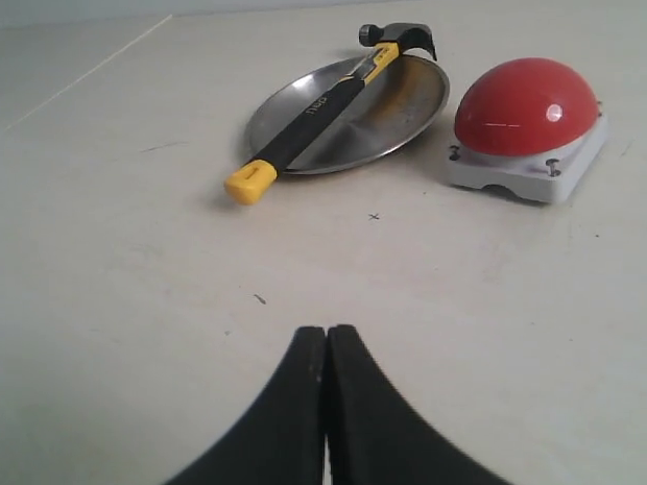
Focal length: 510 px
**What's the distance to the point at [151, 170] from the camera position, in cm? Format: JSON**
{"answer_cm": 54.8}

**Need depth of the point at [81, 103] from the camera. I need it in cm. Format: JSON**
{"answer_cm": 75.4}

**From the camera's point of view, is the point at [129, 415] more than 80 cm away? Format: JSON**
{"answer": false}

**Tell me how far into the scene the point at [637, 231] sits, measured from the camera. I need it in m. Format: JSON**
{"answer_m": 0.310}

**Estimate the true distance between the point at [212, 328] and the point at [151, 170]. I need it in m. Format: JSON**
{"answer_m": 0.256}

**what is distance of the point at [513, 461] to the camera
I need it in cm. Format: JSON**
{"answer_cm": 24.4}

